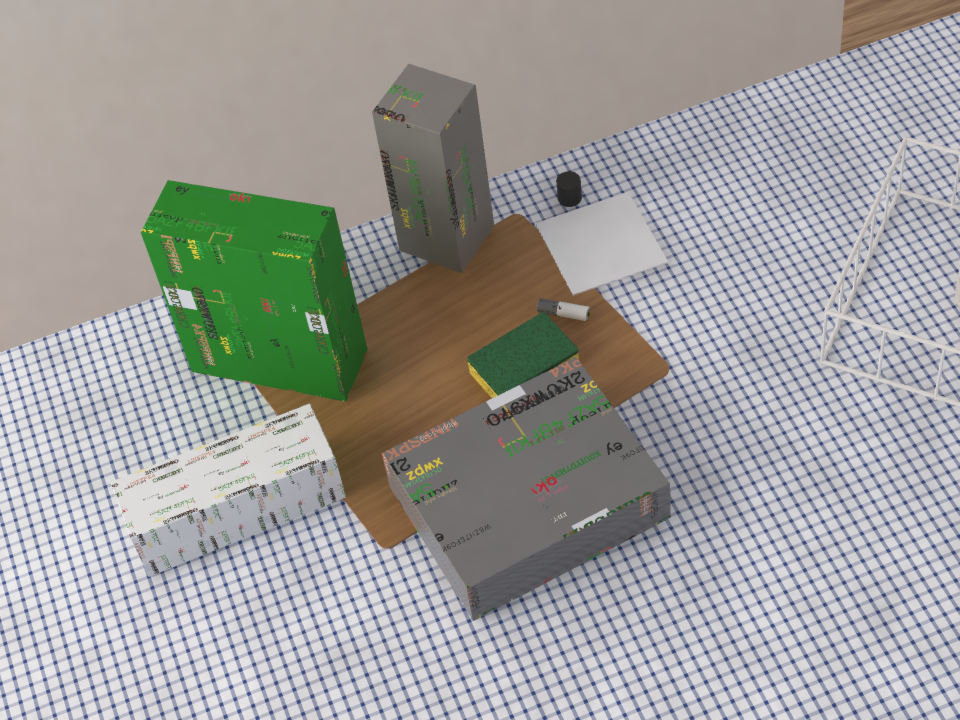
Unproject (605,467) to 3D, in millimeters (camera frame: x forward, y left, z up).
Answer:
(1625, -110, -95)

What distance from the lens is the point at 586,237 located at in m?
1.858

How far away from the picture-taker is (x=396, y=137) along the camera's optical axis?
1.725m

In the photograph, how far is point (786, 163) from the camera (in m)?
1.899

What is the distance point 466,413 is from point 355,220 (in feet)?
2.601

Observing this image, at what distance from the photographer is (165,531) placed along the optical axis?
1627mm

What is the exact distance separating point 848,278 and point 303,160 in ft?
2.568

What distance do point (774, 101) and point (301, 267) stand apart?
0.612 meters

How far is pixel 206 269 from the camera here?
1.654 m

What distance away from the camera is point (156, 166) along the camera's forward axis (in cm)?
221.6

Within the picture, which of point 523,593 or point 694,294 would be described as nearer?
point 523,593

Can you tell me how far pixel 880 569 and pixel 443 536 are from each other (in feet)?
1.251

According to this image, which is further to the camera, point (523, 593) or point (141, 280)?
point (141, 280)

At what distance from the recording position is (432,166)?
5.683 ft

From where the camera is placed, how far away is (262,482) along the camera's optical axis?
1637 millimetres

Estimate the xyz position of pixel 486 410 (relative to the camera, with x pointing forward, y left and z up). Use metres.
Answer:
(1.674, -0.006, -0.046)

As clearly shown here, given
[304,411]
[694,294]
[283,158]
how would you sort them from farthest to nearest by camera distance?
[283,158] > [694,294] > [304,411]
